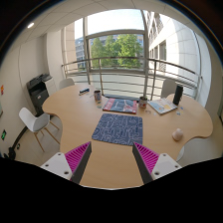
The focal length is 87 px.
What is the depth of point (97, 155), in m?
0.408
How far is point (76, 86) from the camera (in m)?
1.331
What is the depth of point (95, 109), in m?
0.739
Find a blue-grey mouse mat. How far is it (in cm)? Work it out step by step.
Location: (117, 128)
Edge pixels: (95, 127), (141, 132)
Size in pixels = √((141 − 95)² + (132 − 127)²) = 46 px
True size ≈ 29.8 cm
Distance from the camera = focal length × true size ÷ size in pixels = 87 × 29.8 ÷ 46 = 56.4 cm
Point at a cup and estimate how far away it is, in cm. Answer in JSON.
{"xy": [97, 97], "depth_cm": 85.0}
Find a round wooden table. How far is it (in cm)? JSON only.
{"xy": [70, 117], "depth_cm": 67.0}
